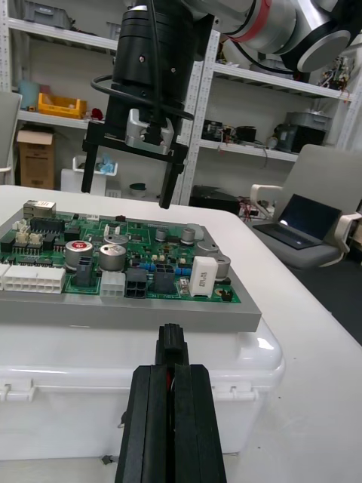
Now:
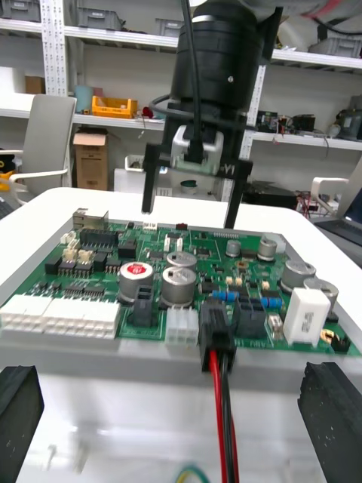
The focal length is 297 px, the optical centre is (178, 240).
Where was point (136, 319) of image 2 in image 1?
[78, 280]
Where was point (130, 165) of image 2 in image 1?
[78, 166]
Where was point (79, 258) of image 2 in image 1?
[30, 240]
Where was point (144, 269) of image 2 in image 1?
[85, 245]
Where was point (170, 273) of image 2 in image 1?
[106, 248]
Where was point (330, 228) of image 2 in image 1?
[265, 230]
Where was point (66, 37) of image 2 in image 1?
[10, 29]
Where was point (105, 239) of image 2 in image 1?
[53, 226]
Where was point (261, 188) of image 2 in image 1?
[207, 193]
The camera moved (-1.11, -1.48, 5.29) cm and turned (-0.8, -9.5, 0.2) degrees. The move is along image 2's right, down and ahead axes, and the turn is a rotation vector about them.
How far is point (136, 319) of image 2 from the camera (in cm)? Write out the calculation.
Match in image 1: (78, 280)
Lens distortion: small
With the camera's turn undone = (78, 280) rotated by (0.8, 9.5, -0.2) degrees = (131, 275)
Disparity in y = 275 − 319 = -44 px
Pixels from centre = 275 − 240 = 35 px
Depth = (focal length × move down − pixels from centre × move ahead) ÷ disparity = (297 × (-1.48) − 35 × 5.29) ÷ (-44) = (-439.56 − 185.15) ÷ (-44) = -624.71 ÷ (-44) = 14.2 cm
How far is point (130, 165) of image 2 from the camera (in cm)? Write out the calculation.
Match in image 1: (78, 166)
Lens distortion: small
With the camera's turn undone = (78, 166) rotated by (0.8, 9.5, -0.2) degrees = (130, 165)
Disparity in x = 130 − 130 = 0 px, too small to triangulate
Depth ≈ 270.5 cm
